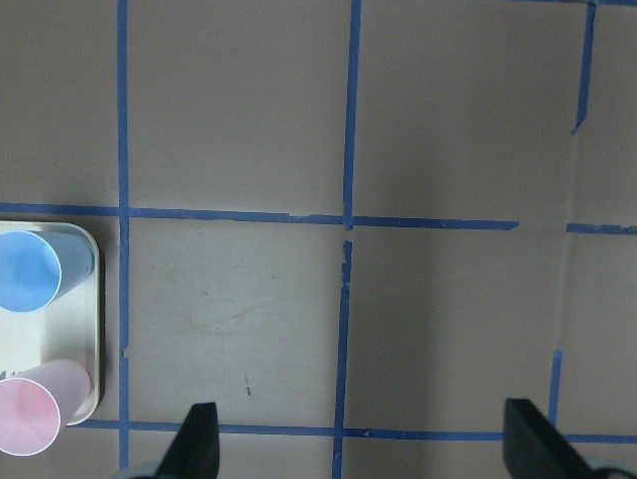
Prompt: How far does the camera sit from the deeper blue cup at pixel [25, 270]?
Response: 47.8 cm

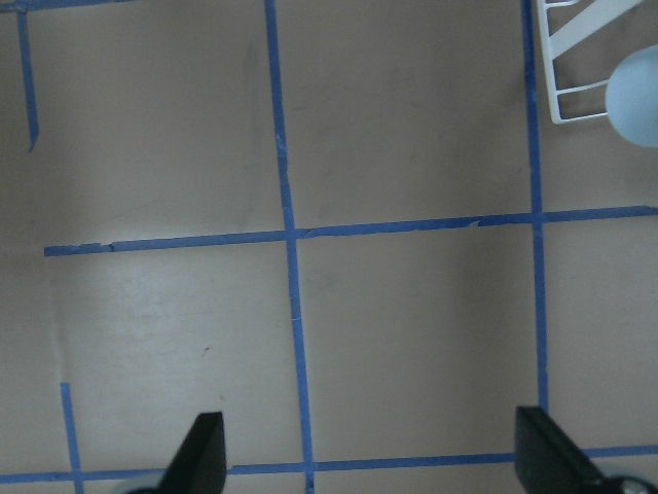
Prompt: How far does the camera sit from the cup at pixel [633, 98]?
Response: 36.9 cm

